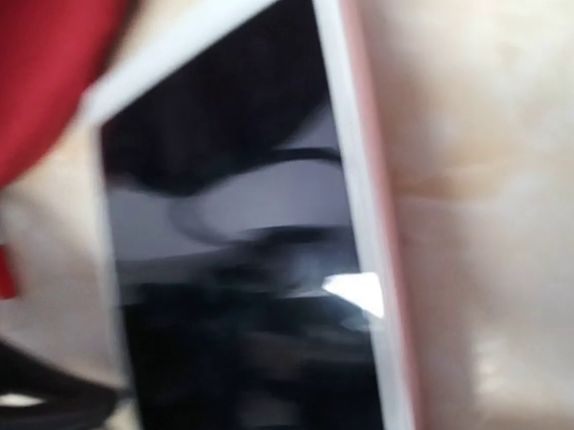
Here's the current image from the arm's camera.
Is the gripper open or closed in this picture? Can't tell from this photo
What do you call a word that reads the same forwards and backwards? A word that reads the same in both directions is called a palindrome.
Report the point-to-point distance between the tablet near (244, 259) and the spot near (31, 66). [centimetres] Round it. 12
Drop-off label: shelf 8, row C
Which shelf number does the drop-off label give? Shelf 8
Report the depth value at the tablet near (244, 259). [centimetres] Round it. 12
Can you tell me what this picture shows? A blurry close-up shows a white-bordered device with a dark reflective screen on a pale, mottled surface, with something red in the upper left corner and something black in the lower left.
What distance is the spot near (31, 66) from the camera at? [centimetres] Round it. 17
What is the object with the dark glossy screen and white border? It looks like a phone or small tablet with its screen off.
